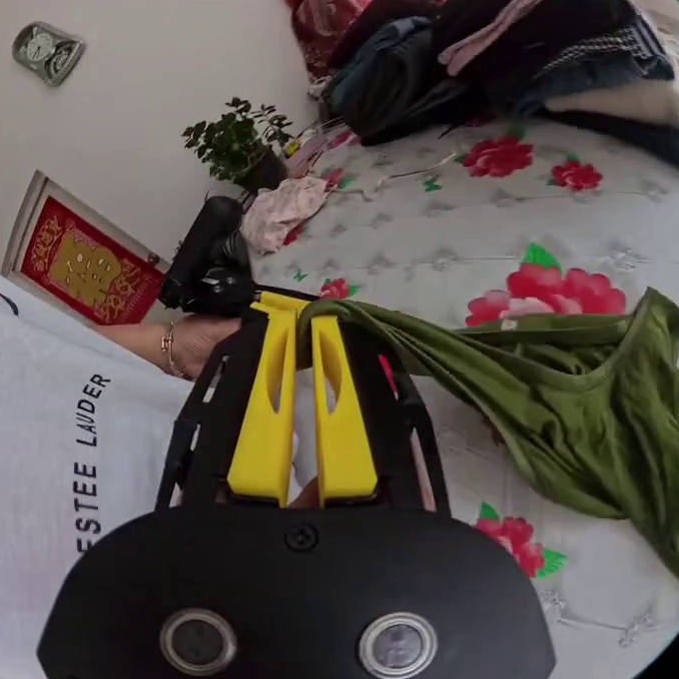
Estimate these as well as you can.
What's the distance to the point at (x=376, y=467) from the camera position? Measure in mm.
It's 67 millimeters away.

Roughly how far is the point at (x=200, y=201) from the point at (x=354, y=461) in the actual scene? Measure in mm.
1950 millimeters or so.

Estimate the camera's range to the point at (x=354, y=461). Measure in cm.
The camera is 6.7 centimeters from the point at (x=354, y=461).

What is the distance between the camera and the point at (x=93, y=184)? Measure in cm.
The point at (x=93, y=184) sits about 118.1 centimeters away.

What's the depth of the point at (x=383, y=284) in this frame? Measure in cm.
The camera is 50.4 centimeters from the point at (x=383, y=284).

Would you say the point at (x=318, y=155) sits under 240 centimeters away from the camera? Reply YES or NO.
YES

